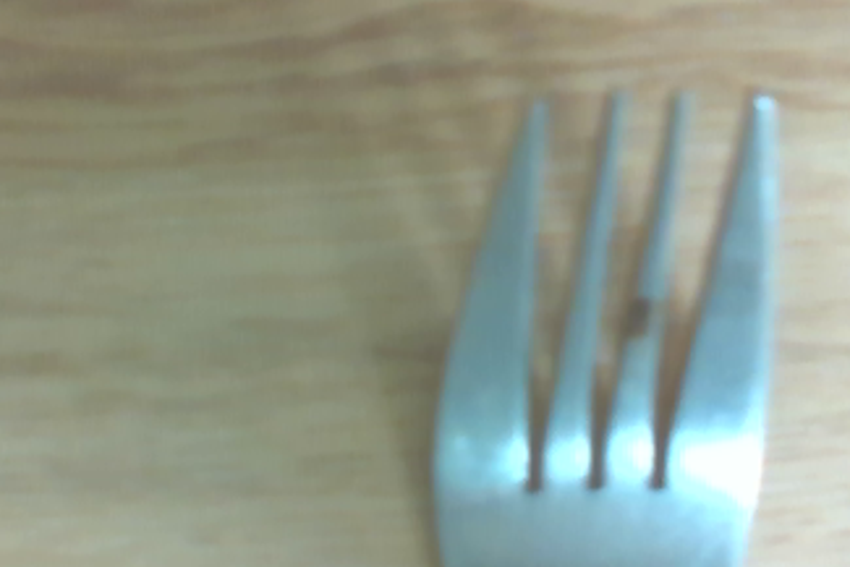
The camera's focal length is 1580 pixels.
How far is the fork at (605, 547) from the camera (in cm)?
13.6
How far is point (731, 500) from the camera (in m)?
0.14
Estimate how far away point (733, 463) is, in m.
0.14
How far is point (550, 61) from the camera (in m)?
0.14
